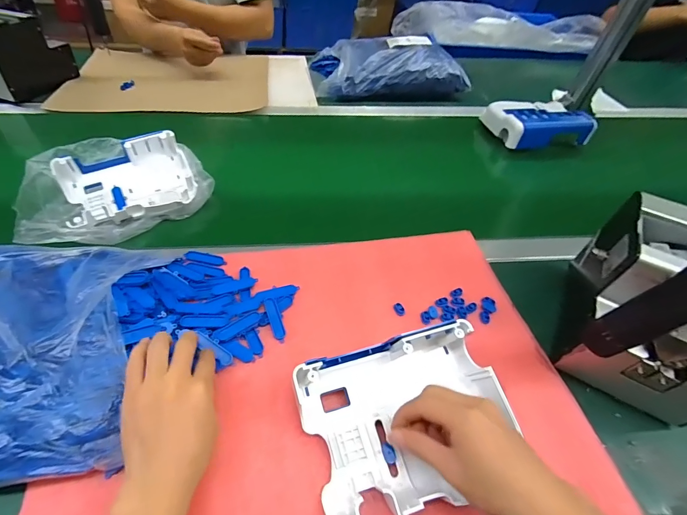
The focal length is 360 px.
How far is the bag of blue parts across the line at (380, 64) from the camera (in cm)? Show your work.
Edges: (309, 67), (462, 67)
Actual size: about 39.4 cm
Size in pixels = 462 - 309 = 153 px
Depth = focal length * actual size / size in pixels = 360 * 39.4 / 153 = 92.7 cm
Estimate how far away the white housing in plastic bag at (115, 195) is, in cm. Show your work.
Edges: (15, 202), (214, 181)
Actual size: about 30.9 cm
Size in pixels = sqrt((214 - 15)^2 + (202 - 181)^2) = 200 px
Depth = focal length * actual size / size in pixels = 360 * 30.9 / 200 = 55.6 cm
